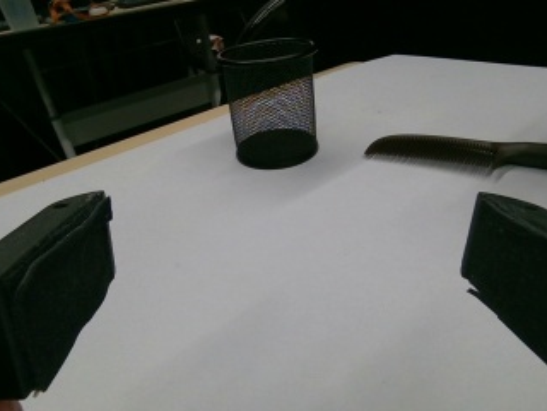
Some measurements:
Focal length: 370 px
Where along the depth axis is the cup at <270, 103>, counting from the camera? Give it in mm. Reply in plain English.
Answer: Estimated at 317mm.
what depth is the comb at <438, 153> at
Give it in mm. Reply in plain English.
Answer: It's about 324mm away.
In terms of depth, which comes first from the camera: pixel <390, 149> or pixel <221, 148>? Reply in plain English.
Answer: That's pixel <390, 149>.
